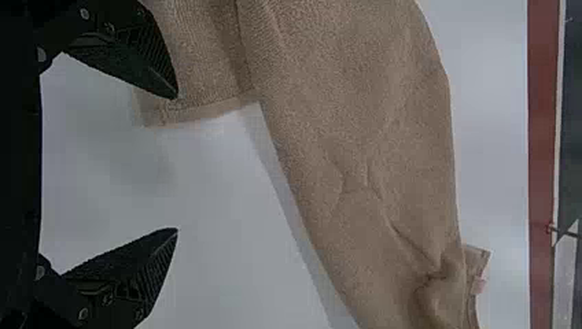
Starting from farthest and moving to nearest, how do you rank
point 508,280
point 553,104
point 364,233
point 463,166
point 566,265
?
point 566,265 > point 553,104 > point 508,280 > point 463,166 > point 364,233

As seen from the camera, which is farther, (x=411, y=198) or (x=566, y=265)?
(x=566, y=265)

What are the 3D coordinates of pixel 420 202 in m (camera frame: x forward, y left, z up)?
(0.339, -0.148, -0.045)

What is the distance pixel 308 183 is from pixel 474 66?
0.904 ft

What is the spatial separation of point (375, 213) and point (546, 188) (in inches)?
127.75

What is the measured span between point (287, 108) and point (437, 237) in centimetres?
24.9

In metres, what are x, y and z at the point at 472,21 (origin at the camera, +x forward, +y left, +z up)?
(0.353, -0.218, 0.171)

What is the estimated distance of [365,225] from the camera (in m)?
0.307

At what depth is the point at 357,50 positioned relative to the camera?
26.3 centimetres

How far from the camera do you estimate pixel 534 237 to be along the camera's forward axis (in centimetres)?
271.6

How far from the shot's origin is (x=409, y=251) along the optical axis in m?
0.351

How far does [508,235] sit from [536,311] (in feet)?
12.113

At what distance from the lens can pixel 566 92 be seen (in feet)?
8.220

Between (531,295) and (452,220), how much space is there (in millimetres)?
3612

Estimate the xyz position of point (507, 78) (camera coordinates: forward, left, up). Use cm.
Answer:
(40.9, -30.0, 11.8)

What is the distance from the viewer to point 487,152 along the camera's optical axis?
419 millimetres

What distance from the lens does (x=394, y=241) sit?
1.099 ft

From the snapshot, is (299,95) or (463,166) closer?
(299,95)

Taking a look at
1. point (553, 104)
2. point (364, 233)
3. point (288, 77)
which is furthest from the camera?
point (553, 104)

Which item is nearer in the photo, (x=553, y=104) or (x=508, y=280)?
(x=508, y=280)

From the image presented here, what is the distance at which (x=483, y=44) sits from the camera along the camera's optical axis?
0.371 m

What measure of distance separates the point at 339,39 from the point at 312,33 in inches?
1.08

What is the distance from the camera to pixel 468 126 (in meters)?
0.386
